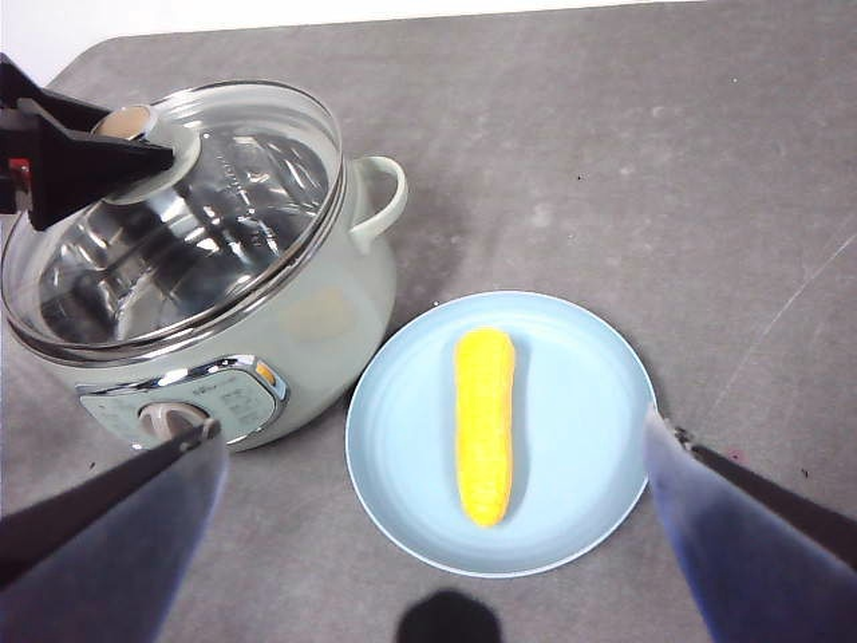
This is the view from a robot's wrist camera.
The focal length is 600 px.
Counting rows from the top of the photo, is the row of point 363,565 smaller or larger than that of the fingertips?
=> larger
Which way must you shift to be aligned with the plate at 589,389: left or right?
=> right
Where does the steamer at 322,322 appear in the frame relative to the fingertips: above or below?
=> above
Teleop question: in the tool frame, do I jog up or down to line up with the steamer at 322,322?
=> down
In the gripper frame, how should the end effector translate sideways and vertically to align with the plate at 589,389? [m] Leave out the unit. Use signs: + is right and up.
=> [0.103, -0.119]
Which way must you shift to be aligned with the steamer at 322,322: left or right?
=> left
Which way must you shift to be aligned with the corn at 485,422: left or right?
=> right
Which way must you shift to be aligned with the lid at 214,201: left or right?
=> left
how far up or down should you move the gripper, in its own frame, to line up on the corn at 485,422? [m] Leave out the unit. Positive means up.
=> -0.121
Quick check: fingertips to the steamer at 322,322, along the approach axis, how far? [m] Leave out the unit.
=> 0.238
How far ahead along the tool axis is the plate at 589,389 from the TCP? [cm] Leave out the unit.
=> 24.8
